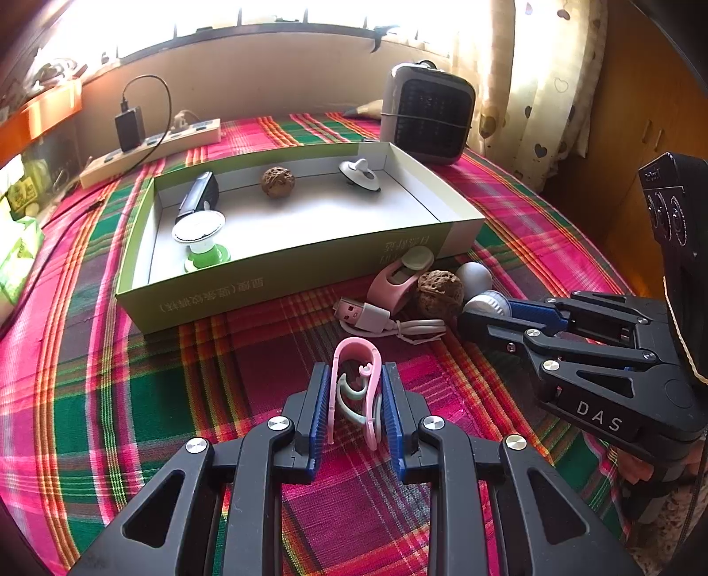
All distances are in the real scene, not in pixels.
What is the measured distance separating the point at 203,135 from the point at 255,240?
0.893 feet

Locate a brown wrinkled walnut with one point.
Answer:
(277,180)

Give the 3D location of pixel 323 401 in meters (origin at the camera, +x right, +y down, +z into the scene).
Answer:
(-0.011, 0.036, 0.093)

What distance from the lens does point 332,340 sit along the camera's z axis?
140 mm

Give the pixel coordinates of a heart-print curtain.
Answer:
(531, 89)

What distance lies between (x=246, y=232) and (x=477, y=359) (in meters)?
0.175

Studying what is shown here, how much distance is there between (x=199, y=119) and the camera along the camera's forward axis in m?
0.402

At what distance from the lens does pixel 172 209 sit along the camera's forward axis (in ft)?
0.641

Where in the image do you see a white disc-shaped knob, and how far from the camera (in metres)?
(360, 175), 0.221 metres

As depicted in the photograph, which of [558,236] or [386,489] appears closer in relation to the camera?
[386,489]

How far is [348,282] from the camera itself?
165 mm

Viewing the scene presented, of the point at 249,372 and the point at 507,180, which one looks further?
the point at 507,180

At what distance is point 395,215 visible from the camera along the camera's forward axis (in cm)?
21.9

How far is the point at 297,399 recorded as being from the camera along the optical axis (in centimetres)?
9.2

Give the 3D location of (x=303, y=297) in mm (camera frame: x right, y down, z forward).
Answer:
(-29, -2, 154)

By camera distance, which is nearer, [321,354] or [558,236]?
[321,354]

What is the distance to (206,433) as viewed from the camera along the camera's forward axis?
0.100 meters

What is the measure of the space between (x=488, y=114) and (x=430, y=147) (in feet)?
0.849

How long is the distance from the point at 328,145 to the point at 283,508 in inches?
10.70

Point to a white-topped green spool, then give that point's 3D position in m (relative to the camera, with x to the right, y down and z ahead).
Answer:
[201,244], at (-0.089, -0.033, 0.139)

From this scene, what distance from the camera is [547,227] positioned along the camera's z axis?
27.0 centimetres
